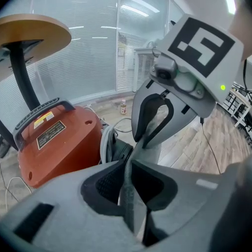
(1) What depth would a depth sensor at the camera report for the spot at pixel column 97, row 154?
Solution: 120mm or so.
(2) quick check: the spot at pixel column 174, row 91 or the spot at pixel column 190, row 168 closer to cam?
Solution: The spot at pixel column 174, row 91 is closer.
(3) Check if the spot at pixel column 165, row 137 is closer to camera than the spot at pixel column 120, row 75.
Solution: Yes
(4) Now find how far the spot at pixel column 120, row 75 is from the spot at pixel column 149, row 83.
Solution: roughly 1248mm
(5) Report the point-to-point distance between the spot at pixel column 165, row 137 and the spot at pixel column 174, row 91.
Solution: Around 70mm.
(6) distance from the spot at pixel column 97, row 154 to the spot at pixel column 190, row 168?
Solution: It comes to 720mm.
